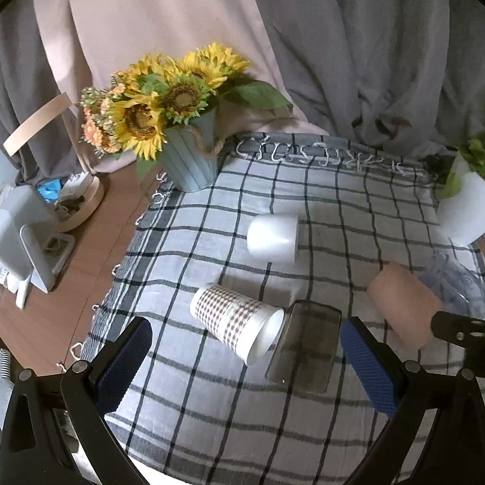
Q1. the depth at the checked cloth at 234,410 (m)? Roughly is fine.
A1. Around 0.23 meters.

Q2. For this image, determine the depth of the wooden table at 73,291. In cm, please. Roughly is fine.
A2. Around 35 centimeters.

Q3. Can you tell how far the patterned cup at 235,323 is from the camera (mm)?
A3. Around 226 millimeters.

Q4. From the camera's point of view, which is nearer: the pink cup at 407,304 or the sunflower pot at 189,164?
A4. The pink cup.

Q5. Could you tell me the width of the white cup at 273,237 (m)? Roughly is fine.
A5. Around 0.07 meters.

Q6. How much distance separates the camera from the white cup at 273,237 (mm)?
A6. Around 288 millimeters.

